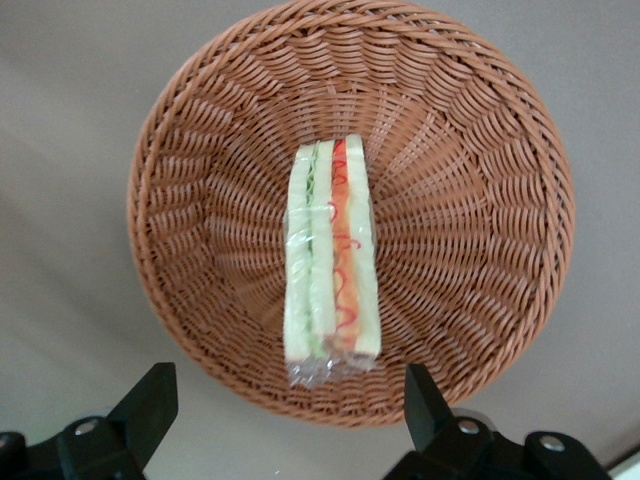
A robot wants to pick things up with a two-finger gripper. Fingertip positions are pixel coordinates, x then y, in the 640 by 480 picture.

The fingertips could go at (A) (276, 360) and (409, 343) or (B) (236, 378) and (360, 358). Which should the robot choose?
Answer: A

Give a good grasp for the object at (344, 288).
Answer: [[273, 315], [399, 302]]

